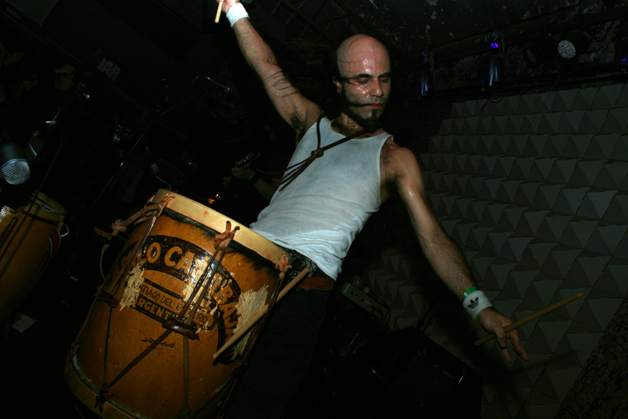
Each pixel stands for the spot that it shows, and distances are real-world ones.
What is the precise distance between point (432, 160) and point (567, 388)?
2799 mm

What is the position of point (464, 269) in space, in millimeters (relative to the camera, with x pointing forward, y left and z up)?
(1573, -676, -268)

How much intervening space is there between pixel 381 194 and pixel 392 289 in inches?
109

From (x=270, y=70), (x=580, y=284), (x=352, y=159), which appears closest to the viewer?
(x=352, y=159)

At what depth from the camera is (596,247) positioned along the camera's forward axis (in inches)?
111

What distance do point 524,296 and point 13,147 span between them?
154 inches

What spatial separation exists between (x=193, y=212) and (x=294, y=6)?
520 cm

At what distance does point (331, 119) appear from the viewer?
2010mm

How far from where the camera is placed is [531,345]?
118 inches

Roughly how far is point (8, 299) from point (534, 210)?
4.31 metres

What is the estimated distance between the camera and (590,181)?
3006 millimetres

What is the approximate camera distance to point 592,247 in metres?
2.85

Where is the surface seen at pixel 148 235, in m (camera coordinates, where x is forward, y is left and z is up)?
(1.23, 0.58, -0.09)

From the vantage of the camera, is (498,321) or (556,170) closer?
(498,321)

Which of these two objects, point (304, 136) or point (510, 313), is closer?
point (304, 136)

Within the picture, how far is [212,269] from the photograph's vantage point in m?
1.16

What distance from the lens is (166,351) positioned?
1140 mm

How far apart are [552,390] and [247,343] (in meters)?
2.71

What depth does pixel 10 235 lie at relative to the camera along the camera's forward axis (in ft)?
7.34

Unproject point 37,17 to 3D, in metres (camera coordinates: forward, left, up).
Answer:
(5.43, 4.28, 2.97)

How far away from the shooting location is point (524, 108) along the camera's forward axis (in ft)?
12.0

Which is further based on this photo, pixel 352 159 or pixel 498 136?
pixel 498 136

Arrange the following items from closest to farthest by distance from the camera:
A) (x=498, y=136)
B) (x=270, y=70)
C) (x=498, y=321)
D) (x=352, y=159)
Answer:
(x=498, y=321) → (x=352, y=159) → (x=270, y=70) → (x=498, y=136)
